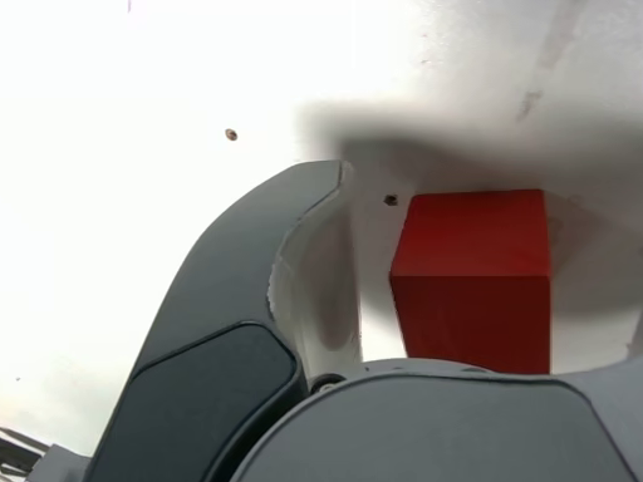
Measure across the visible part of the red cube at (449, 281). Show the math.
Physical size ~ 3.7 cm
Endpoints: (391, 281), (549, 281)
Size in the image = 549 - 391 = 158 px
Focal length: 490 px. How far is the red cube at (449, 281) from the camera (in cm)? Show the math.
Depth = focal length * physical size / size in the image = 490 * 3.7 / 158 = 11.5 cm
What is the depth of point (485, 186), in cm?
15.2
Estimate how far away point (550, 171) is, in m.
0.144
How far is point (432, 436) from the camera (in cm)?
5.4
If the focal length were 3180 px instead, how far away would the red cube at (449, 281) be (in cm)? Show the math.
Depth = focal length * physical size / size in the image = 3180 * 3.7 / 158 = 74.5 cm
